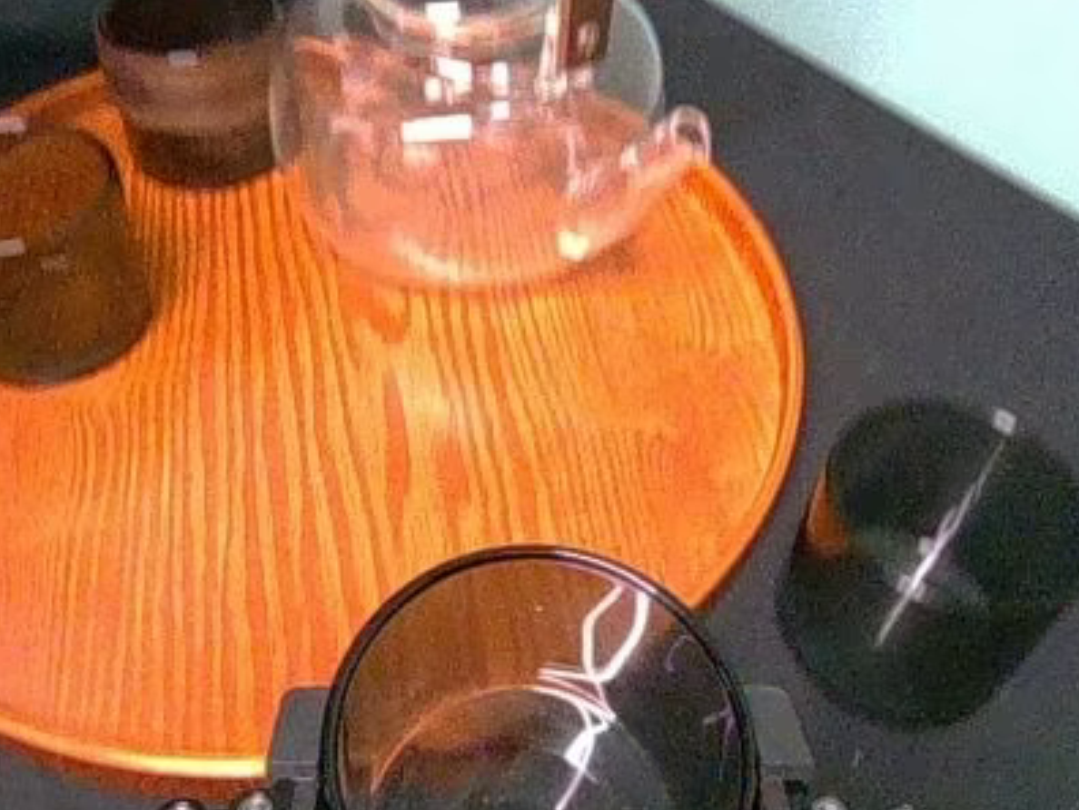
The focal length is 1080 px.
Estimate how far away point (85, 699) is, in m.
0.278
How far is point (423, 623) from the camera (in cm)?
18.7
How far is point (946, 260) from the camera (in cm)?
41.2
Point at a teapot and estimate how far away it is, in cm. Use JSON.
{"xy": [475, 132], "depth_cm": 33.9}
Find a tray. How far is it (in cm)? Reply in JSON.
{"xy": [113, 560], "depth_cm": 30.7}
